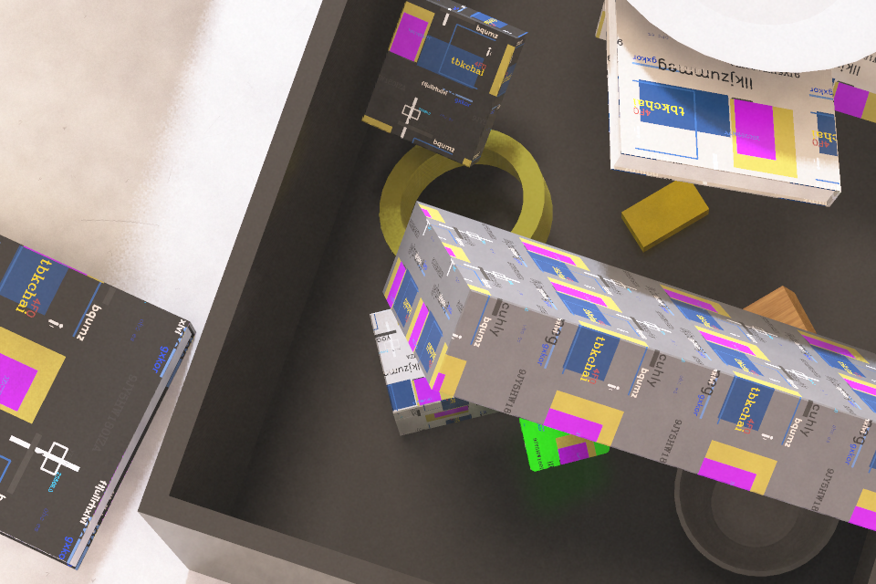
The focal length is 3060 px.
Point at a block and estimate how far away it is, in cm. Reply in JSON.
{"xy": [664, 213], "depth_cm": 190.1}
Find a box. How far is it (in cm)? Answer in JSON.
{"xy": [637, 364], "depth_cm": 157.2}
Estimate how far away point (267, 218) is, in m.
1.70
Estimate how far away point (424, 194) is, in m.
1.93
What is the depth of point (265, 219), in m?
1.70
